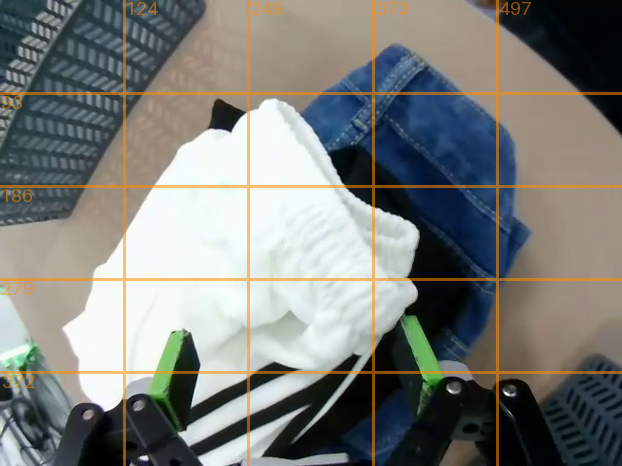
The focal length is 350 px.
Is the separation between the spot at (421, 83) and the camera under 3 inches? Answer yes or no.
no

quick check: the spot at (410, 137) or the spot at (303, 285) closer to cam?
the spot at (303, 285)

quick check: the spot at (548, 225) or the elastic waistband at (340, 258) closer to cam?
the elastic waistband at (340, 258)

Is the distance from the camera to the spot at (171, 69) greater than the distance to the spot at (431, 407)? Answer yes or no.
yes

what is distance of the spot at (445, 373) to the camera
4.0 inches

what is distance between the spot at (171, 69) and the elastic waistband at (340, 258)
10.6 inches

